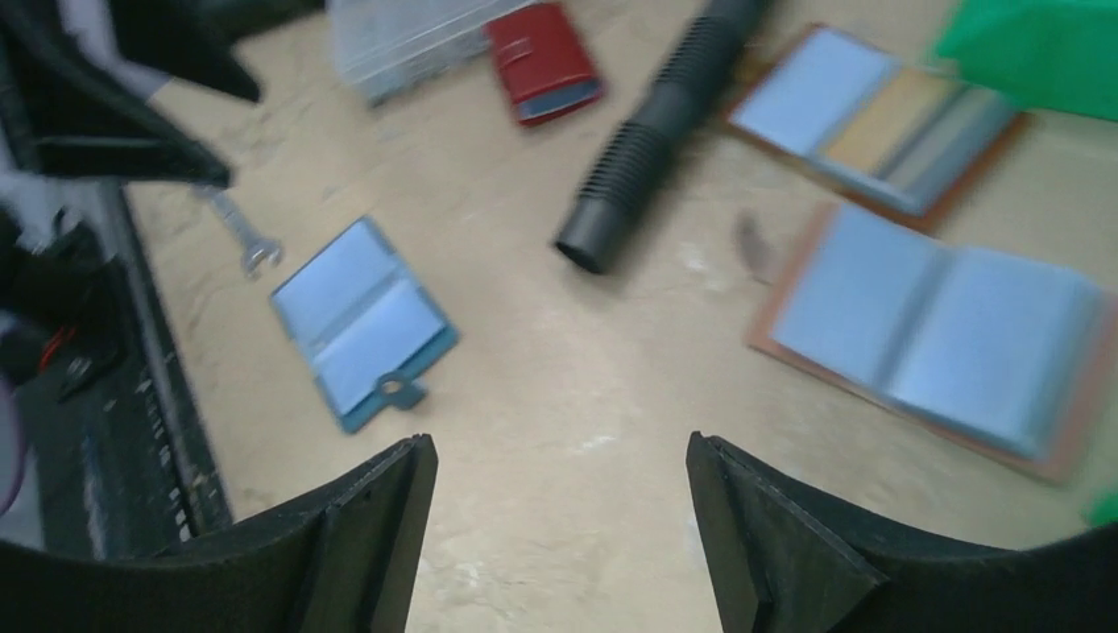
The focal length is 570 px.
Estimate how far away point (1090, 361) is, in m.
0.28
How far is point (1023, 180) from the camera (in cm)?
33.1
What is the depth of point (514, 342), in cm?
38.8
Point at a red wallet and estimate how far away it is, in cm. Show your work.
Position in the image: (541, 60)
Edge pixels: (500, 78), (582, 45)
Span in the image = sqrt((582 - 500)**2 + (78 - 45)**2) = 88 px
Physical span ~ 7.0 cm
Depth = focal length * physical span / span in the image = 570 * 7.0 / 88 = 45.3 cm
